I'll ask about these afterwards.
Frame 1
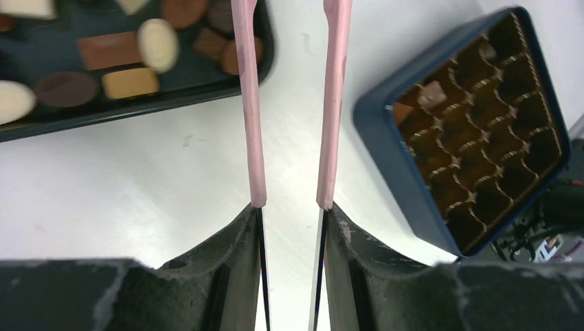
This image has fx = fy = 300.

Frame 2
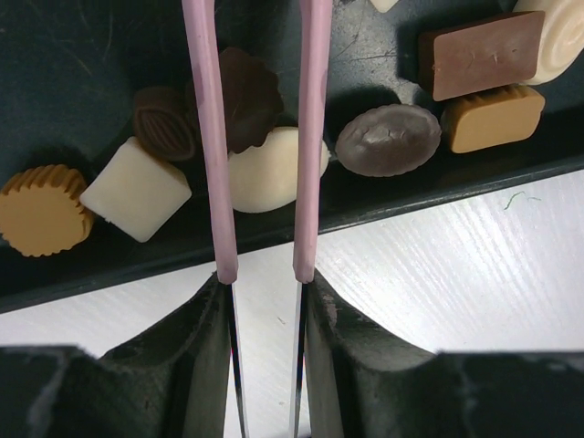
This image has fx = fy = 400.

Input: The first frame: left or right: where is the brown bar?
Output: left
